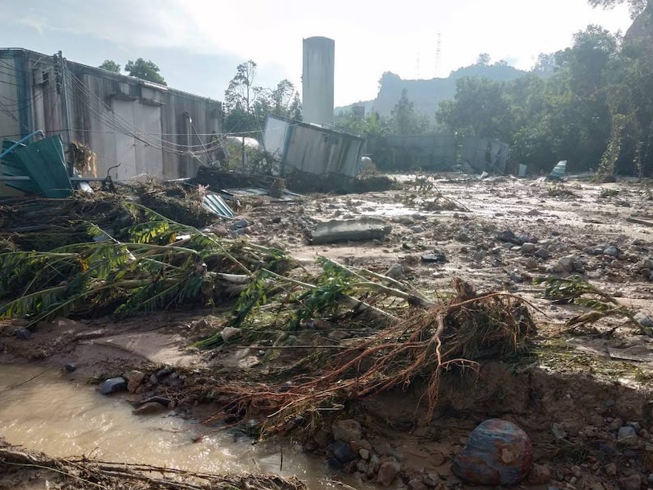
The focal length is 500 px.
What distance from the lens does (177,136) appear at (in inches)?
550

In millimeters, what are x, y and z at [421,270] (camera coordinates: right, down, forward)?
(979, 260, 5200)

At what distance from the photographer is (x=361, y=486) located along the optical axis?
228 centimetres

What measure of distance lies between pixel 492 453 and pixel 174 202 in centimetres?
651

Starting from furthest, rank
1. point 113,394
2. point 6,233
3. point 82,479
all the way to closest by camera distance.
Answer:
point 6,233 → point 113,394 → point 82,479

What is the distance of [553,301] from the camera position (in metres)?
3.86

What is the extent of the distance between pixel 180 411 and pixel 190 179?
12.2 m

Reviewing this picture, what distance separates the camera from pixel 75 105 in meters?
9.59

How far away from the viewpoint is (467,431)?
98.3 inches

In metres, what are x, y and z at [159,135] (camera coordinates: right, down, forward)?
(-4.28, -2.81, 12.84)

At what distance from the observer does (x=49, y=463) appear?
7.65 ft

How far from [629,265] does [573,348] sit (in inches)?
113

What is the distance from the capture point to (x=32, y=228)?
19.0ft

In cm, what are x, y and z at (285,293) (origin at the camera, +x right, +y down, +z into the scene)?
(-33, 39, 403)

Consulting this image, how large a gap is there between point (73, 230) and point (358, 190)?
10.9m

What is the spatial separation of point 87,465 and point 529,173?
25.0 m

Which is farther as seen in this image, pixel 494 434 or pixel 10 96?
pixel 10 96

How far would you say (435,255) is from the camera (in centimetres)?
575

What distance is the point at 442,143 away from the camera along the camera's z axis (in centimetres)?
2754

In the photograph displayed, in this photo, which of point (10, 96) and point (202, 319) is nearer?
point (202, 319)

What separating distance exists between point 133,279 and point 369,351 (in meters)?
2.52

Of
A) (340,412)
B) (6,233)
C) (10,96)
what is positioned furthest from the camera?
(10,96)

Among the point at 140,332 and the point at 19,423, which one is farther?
the point at 140,332
